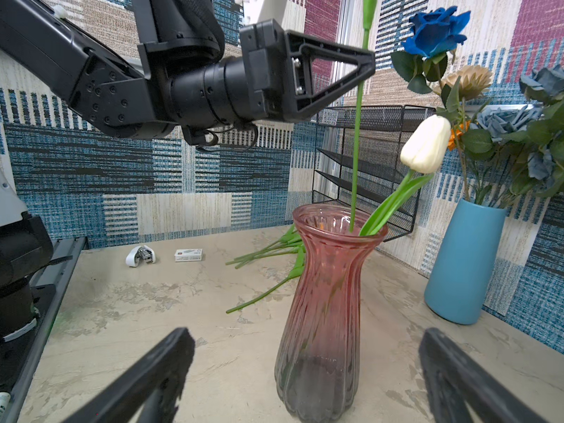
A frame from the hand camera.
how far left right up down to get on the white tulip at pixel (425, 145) 10.0 cm right, then 4.3 cm up
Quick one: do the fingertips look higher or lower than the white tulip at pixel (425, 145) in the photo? lower
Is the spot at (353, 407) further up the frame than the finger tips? no
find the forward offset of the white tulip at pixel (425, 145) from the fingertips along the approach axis 13.2 cm
